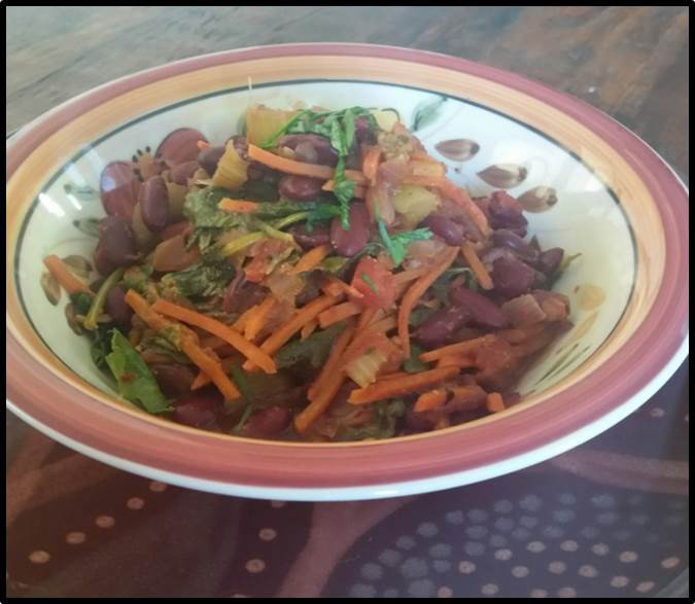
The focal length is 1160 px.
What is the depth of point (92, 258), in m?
0.336
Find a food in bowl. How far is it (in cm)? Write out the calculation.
Position in the image: (312, 283)
Opposite edges: (44, 258), (567, 304)
Apparent span = √((567 - 44)² + (304 - 258)²) = 525 px
Physical span ≈ 14.4 cm
Distance from the camera = focal length × physical span / apparent span = 1160 × 14.4 / 525 = 31.8 cm
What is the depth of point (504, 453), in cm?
25.4
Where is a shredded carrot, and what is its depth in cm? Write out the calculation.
Position in the image: (219, 332)
Opposite edges: (158, 299), (276, 369)
Apparent span = √((276 - 158)² + (369 - 299)²) = 137 px
Physical span ≈ 3.7 cm
Distance from the camera = focal length × physical span / apparent span = 1160 × 3.7 / 137 = 31.3 cm
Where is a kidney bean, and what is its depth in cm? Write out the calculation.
Position in the image: (479, 308)
Opposite edges: (451, 290), (508, 325)
Apparent span = √((508 - 451)² + (325 - 290)²) = 67 px
Physical span ≈ 1.9 cm
Distance from the camera = focal length × physical span / apparent span = 1160 × 1.9 / 67 = 32.9 cm
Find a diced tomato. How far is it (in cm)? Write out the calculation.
Position in the image: (374, 284)
Opposite edges: (361, 259), (385, 308)
Apparent span = √((385 - 361)² + (308 - 259)²) = 55 px
Physical span ≈ 1.5 cm
Distance from the camera = focal length × physical span / apparent span = 1160 × 1.5 / 55 = 31.6 cm
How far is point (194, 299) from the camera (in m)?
0.322
